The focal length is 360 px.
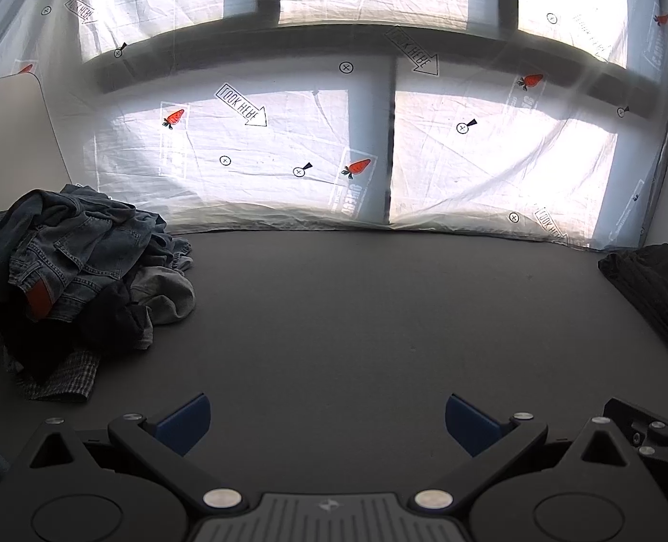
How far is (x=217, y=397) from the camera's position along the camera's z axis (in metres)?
0.448

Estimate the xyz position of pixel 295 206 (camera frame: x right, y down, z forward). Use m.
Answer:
(-0.100, -0.170, 0.923)

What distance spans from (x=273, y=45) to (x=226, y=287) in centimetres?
54.2

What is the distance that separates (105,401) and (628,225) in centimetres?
130.9

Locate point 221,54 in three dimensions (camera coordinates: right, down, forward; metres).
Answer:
(-0.250, -0.503, 0.684)

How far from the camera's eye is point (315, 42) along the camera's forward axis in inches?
26.24

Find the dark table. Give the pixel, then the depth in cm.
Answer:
[352,307], 62.1 cm

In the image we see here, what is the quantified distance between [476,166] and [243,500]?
881 millimetres

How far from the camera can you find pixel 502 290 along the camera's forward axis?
66.7 centimetres

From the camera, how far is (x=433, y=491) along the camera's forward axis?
0.192 ft

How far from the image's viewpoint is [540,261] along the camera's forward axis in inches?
30.73

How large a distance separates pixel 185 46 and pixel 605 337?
1.091 m

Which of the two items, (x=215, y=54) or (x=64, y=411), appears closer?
(x=64, y=411)

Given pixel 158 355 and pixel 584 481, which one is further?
pixel 158 355

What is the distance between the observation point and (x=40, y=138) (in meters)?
0.570

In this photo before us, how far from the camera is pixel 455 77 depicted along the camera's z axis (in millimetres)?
681

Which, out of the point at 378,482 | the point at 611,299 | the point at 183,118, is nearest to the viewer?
the point at 378,482

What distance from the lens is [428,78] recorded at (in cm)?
69.1
